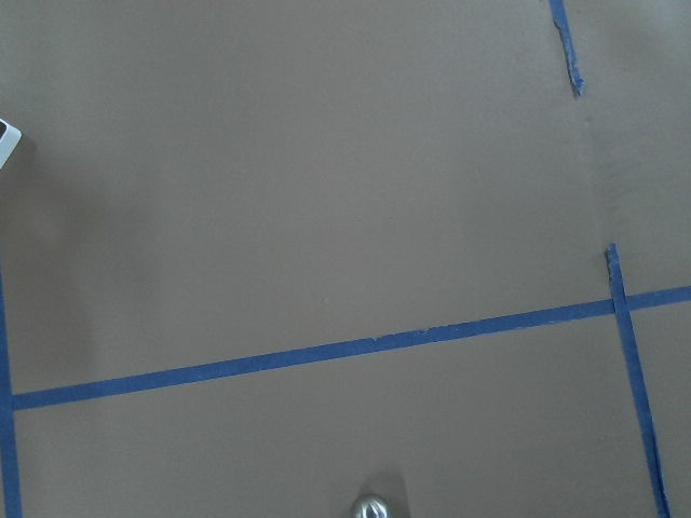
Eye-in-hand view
1. Where along the depth axis is the spot at <124, 482>, counting from the camera? Use mm.
308 mm
2. Estimate the distance from the camera to the spot at <72, 503>. Use mm.
305 mm
3. So how far away from us is the spot at <592, 190> in this picture? Use mm.
344 mm
